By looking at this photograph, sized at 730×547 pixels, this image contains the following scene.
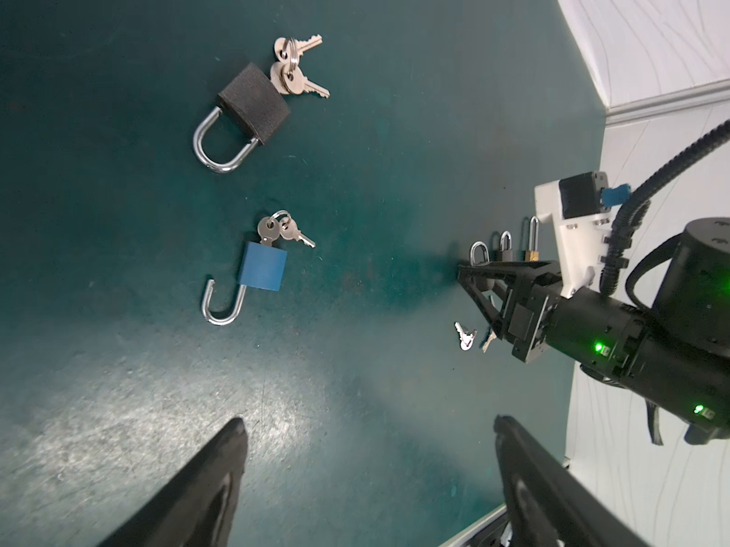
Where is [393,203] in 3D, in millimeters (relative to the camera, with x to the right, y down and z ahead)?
(25, -57, 265)

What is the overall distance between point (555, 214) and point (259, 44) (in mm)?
244

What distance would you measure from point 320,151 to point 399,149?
8.1 cm

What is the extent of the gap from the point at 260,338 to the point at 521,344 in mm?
207

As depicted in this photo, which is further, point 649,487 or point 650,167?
point 650,167

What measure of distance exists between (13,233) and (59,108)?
0.174ft

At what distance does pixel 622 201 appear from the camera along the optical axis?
8.74 inches

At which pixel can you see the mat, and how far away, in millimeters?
(79, 189), 139 millimeters

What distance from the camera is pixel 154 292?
161 mm

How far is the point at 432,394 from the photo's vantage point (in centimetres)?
32.7

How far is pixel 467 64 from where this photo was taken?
31.7 cm

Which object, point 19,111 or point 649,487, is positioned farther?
point 649,487

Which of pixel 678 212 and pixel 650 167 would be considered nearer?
pixel 678 212

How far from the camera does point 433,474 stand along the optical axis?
0.342 m

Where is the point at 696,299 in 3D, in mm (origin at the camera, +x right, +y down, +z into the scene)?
(188, 14, 172)

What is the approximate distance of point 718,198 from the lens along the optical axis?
55.5 centimetres

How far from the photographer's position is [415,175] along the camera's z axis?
28.0 cm

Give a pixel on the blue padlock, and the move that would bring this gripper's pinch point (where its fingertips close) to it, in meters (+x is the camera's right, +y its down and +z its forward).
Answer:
(262, 265), offset (-0.062, -0.052, 0.090)

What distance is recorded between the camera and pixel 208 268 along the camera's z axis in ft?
0.578
